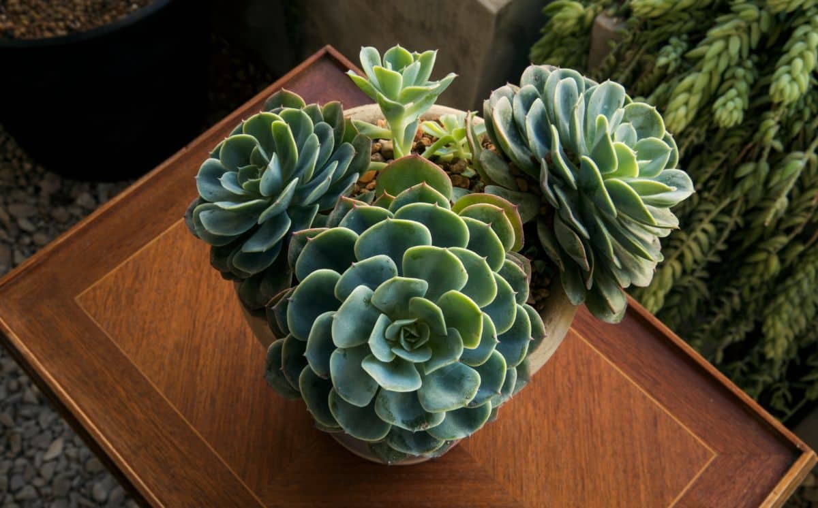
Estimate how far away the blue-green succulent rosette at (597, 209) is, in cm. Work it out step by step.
Edge pixels: (495, 89), (646, 286)
Physical size: about 18.0 cm
Apparent size = sqrt((646 - 495)^2 + (286 - 89)^2) = 248 px
Focal length: about 730 px
Distance from the camera = focal length * physical size / apparent size = 730 * 18.0 / 248 = 53.0 cm
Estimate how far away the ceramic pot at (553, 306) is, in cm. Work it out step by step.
Edge pixels: (344, 111), (542, 365)
Physical size: about 26.0 cm
Apparent size = sqrt((542 - 344)^2 + (365 - 111)^2) = 322 px
Distance from the camera = focal length * physical size / apparent size = 730 * 26.0 / 322 = 58.9 cm
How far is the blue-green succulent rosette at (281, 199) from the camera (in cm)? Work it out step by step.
Edge pixels: (338, 102), (223, 278)
Physical size: about 15.5 cm
Apparent size = sqrt((338 - 223)^2 + (278 - 102)^2) = 210 px
Distance from the camera = focal length * physical size / apparent size = 730 * 15.5 / 210 = 53.9 cm
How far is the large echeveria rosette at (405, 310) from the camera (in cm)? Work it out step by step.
Edge pixels: (407, 155), (407, 464)
Physical size: about 19.5 cm
Apparent size = 464 - 155 = 309 px
Distance from the camera = focal length * physical size / apparent size = 730 * 19.5 / 309 = 46.1 cm
